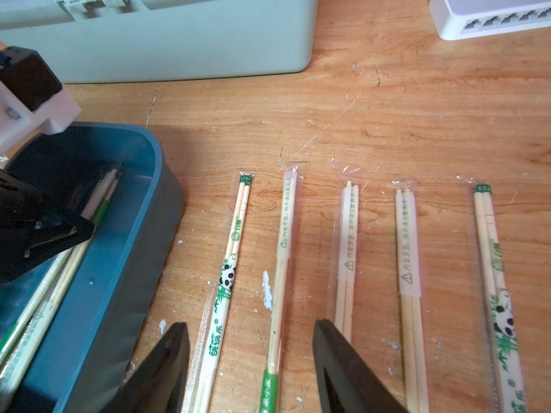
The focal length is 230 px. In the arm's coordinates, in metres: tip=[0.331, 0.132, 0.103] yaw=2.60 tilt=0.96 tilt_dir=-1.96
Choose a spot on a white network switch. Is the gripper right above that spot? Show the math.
White network switch: at (465, 19)
Spot straight below the gripper: (275, 332)
Offset right in the picture ≈ 0.203 m
Offset up in the picture ≈ 0.261 m
Picture right, in the arm's axes = (cos(yaw), sin(yaw)) = (cos(2.60), sin(2.60)) = (-0.857, 0.516)
Picture up, in the arm's axes = (-sin(yaw), cos(yaw)) = (-0.516, -0.857)
Move = offset right × picture right + offset up × picture up = 0.203 × (-0.857, 0.516) + 0.261 × (-0.516, -0.857) = (-0.309, -0.119) m
New position = tip + move = (0.331, 0.132) + (-0.309, -0.119) = (0.022, 0.013) m
Length of the move = √((-0.309)² + (-0.119)²) = 0.331 m
Lined up (within 0.02 m)? 0.331 ≥ 0.02, so no
